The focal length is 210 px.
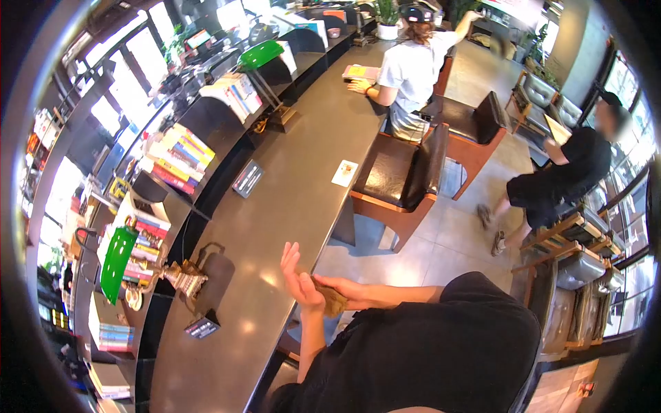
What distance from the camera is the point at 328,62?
1.256 meters

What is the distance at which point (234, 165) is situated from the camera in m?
0.976

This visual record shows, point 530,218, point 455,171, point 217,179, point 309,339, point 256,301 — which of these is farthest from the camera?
point 455,171

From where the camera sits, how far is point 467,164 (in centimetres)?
127.6

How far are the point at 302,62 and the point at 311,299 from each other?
1362mm

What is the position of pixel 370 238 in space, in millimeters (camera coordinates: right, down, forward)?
(225, 227, 1595)

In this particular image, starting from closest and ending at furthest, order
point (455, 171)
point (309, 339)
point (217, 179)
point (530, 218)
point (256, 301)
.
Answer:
1. point (309, 339)
2. point (256, 301)
3. point (217, 179)
4. point (530, 218)
5. point (455, 171)

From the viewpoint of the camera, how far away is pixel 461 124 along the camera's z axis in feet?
3.946

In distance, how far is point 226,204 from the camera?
0.859 metres

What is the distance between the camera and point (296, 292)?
373 mm

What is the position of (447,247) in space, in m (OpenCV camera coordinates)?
(0.920, 0.339, 1.654)

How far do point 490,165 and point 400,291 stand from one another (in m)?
2.369

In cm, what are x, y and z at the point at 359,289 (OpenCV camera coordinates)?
(4.0, 17.6, 43.8)

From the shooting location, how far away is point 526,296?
100.4cm

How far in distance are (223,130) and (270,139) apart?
10.72 inches

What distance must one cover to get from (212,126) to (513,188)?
185.7cm

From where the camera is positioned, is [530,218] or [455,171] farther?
[455,171]

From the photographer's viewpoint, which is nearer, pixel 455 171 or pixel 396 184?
pixel 396 184

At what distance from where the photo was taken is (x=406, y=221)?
0.994 meters

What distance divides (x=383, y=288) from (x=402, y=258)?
1197 mm

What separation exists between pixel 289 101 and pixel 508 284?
7.266ft

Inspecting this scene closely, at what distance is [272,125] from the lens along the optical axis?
101.8cm
